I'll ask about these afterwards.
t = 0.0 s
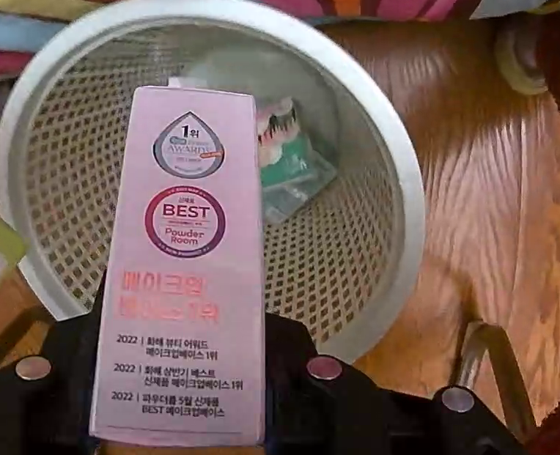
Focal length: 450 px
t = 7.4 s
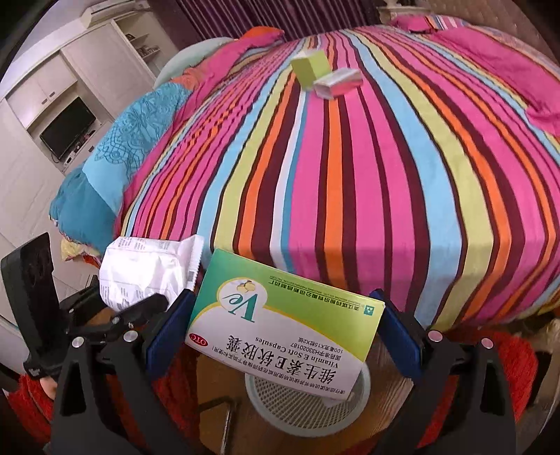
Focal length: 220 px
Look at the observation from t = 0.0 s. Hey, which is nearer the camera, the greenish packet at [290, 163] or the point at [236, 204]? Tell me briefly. The point at [236, 204] sits closer.
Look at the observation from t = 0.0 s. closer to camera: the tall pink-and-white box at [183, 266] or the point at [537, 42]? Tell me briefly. That would be the tall pink-and-white box at [183, 266].
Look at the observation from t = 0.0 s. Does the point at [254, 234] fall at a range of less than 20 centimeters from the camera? Yes
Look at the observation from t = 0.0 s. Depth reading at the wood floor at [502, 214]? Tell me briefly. Close to 45.5 centimeters.
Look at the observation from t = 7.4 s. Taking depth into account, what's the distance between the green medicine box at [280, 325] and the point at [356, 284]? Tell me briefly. Estimated: 12.8 centimeters.
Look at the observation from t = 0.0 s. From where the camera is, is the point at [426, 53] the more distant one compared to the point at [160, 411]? Yes
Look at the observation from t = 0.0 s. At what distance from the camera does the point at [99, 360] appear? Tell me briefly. 7.5 centimeters, roughly.
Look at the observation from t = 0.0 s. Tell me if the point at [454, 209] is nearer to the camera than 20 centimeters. No
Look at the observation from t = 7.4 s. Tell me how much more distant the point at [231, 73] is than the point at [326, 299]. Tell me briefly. Something like 64.5 centimeters.
